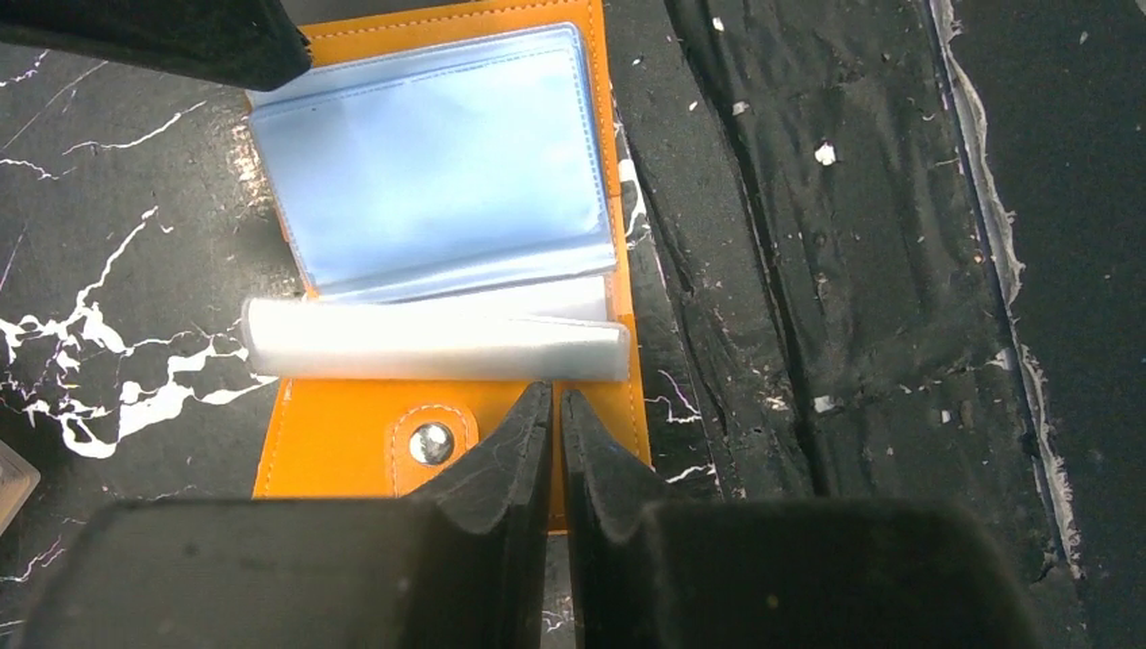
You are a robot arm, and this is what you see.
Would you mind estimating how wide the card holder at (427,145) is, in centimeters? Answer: The card holder at (427,145) measures 9.4 centimeters across.
